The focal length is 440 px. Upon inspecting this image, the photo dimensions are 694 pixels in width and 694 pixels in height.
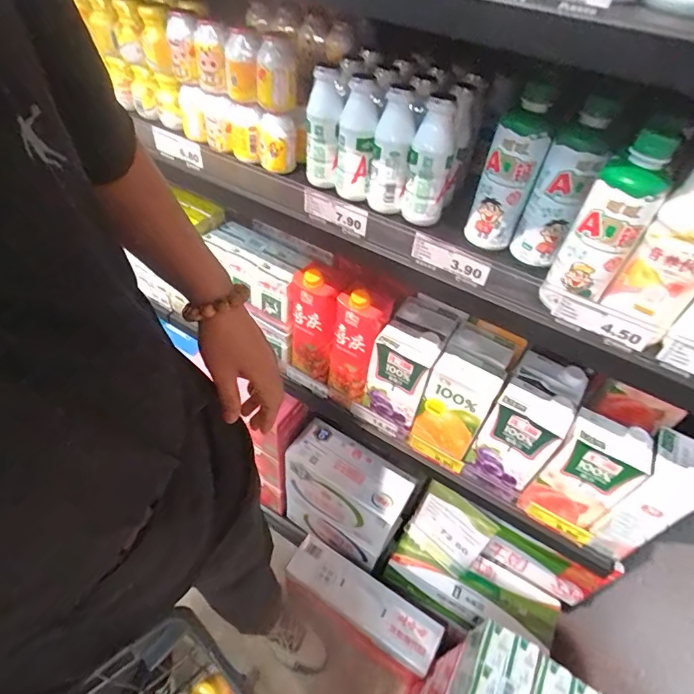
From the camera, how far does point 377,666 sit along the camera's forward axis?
1.067 m

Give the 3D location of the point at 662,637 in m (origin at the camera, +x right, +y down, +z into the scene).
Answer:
(0.514, 0.473, 0.716)

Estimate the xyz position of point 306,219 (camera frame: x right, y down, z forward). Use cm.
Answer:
(-5.2, -16.5, 56.7)

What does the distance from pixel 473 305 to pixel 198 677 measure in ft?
2.189

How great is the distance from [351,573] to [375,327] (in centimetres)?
65.3

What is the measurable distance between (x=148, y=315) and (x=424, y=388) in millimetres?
406

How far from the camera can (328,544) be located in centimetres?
107.2

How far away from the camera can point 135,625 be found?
414 mm

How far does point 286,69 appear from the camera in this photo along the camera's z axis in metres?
0.529

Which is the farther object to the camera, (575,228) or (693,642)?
(693,642)

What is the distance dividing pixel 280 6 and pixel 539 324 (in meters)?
0.585

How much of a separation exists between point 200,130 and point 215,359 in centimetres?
39.3

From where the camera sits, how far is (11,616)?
0.261m

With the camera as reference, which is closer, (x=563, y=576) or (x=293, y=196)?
(x=293, y=196)

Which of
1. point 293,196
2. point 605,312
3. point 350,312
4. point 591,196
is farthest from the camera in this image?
point 350,312

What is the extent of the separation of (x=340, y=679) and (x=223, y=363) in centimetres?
100.3

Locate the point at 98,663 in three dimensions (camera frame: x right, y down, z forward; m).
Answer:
(-0.226, 0.288, 0.400)

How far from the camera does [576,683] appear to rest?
64.2cm

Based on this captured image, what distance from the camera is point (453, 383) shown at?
609mm

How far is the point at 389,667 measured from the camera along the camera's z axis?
1.016 m

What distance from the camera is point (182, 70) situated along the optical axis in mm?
601

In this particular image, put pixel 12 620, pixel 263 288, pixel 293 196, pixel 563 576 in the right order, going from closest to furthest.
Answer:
pixel 12 620
pixel 293 196
pixel 263 288
pixel 563 576
